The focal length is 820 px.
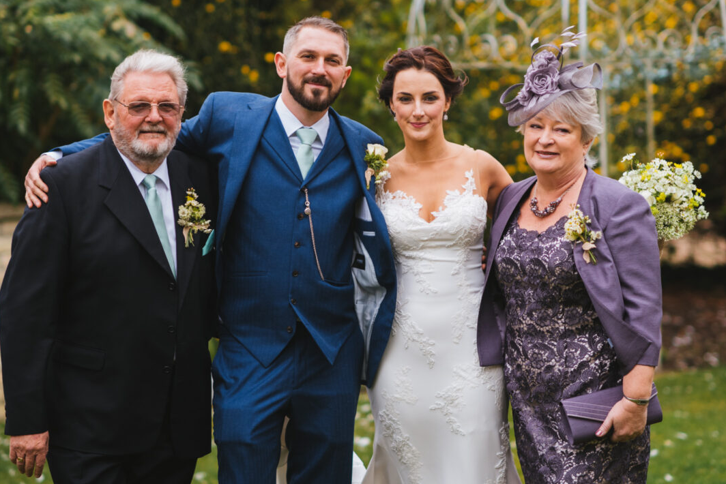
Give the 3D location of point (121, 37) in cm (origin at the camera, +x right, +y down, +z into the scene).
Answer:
(-210, -178, 711)

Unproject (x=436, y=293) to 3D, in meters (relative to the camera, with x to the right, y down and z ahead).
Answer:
(0.30, 0.21, 3.41)

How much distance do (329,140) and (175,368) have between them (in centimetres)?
106

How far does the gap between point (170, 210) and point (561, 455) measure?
1.65m

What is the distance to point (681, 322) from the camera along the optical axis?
1066 cm

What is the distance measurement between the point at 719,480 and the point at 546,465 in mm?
2657

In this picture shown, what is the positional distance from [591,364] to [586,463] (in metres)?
0.34

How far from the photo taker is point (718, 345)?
9593mm

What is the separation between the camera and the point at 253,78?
8.71m

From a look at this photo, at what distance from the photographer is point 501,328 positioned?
3.32 metres

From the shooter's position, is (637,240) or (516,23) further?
(516,23)

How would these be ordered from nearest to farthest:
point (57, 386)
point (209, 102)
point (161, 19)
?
point (57, 386) < point (209, 102) < point (161, 19)

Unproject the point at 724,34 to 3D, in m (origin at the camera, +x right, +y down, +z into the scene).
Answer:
(3.11, -1.79, 7.12)

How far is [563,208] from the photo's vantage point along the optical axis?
303 centimetres

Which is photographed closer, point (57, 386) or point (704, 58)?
point (57, 386)

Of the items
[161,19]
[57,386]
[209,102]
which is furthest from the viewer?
[161,19]

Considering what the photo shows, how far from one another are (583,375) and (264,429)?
1.17m

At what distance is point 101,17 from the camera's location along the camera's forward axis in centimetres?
680

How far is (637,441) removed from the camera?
115 inches

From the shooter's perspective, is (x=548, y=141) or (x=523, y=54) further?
(x=523, y=54)

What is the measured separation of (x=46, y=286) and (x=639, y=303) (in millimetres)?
1981

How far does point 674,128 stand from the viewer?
10204 millimetres

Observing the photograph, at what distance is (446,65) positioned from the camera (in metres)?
3.41
